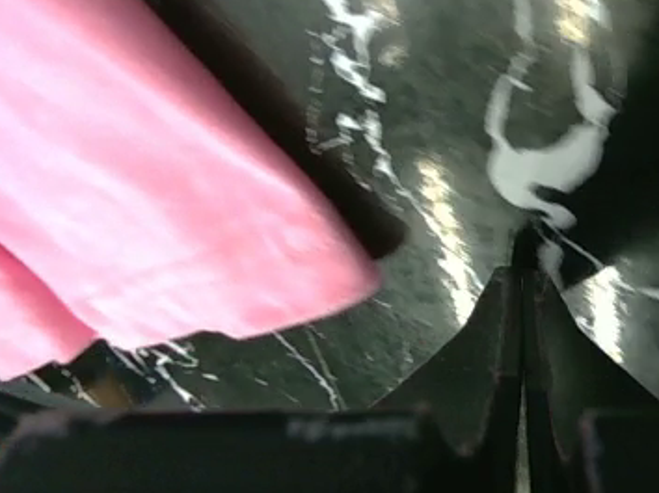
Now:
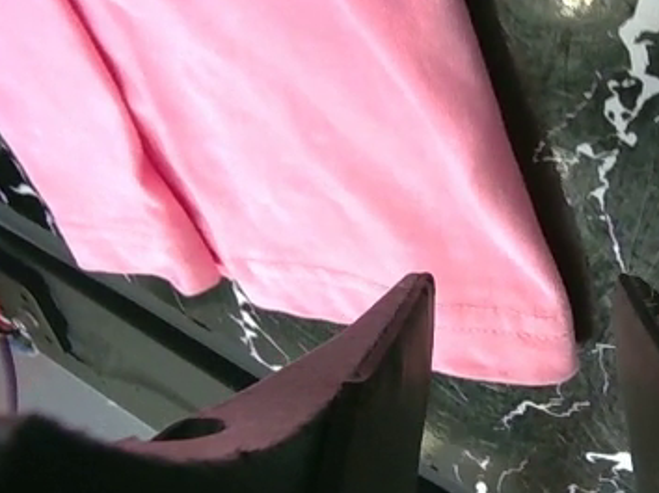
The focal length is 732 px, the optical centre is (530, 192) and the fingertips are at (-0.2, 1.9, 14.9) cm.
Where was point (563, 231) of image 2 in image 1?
[373, 221]
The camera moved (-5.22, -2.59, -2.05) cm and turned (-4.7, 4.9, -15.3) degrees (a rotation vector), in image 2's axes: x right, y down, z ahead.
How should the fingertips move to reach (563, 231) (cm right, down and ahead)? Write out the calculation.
Same point in image 1: (373, 221)
Lens distortion: small
Without the rotation = (373, 221) rotated by (4.7, -4.9, 15.3) degrees = (312, 110)
Disparity in x = 312 − 563 = -251 px
Pixels from centre = 312 − 530 = -218 px
Depth = (focal length × move right − pixels from centre × move ahead) / disparity = (732 × (-5.22) − (-218) × (-2.05)) / (-251) = (-3821.04 − 446.9) / (-251) = -4267.94 / (-251) = 17.0 cm
Right of the camera = (x − centre x) × depth / focal length = (563 − 530) × 17.0 / 732 = 0.8 cm
Down from the camera = (y − centre y) × depth / focal length = (231 − 192) × 17.0 / 732 = 0.9 cm
From the fingertips = (right, down, depth) − fingertips = (0.8, 0.9, 17.0) − (-0.2, 1.9, 14.9) = (1.0, -1.0, 2.1) cm
Between the fingers? no
